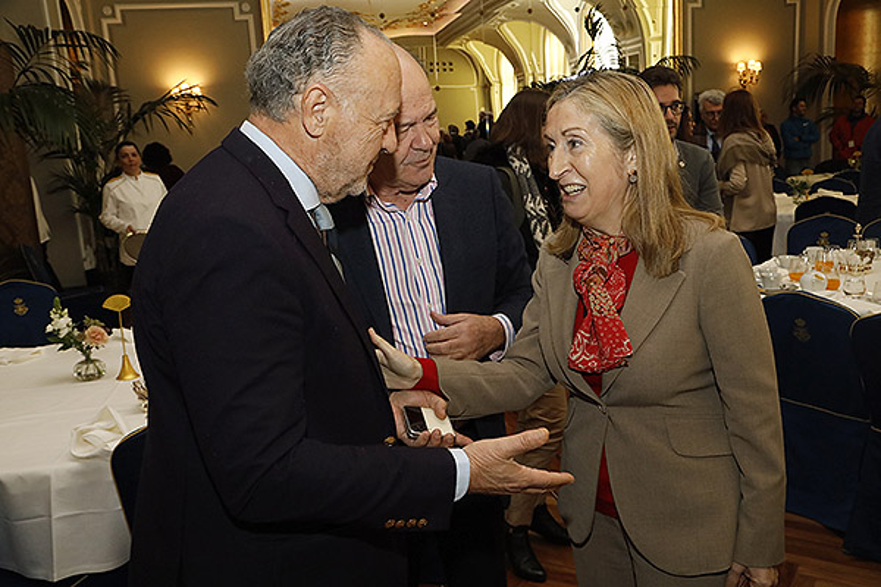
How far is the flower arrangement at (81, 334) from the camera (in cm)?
292.2
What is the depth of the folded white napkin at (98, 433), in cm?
224.9
